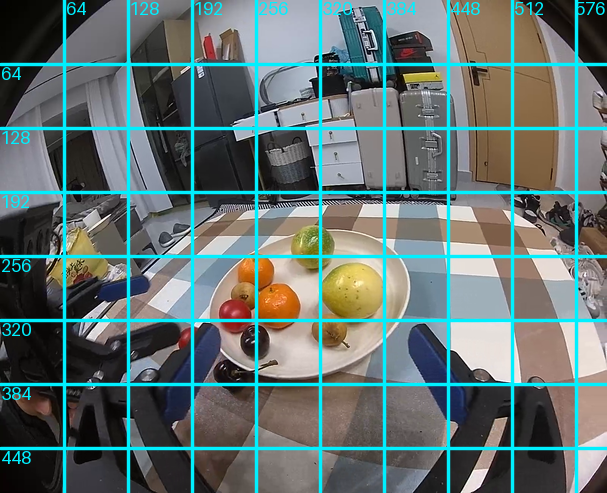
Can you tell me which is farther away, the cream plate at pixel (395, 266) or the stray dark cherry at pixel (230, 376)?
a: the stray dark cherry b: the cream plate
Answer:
b
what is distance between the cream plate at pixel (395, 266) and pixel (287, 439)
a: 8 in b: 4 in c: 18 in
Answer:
a
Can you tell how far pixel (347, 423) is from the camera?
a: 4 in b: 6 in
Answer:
b
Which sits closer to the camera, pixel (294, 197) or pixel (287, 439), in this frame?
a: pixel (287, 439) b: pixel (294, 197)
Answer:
a
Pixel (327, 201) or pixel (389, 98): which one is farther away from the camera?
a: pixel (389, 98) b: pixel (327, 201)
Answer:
b
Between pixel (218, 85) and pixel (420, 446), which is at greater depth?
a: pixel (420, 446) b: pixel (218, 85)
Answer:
b
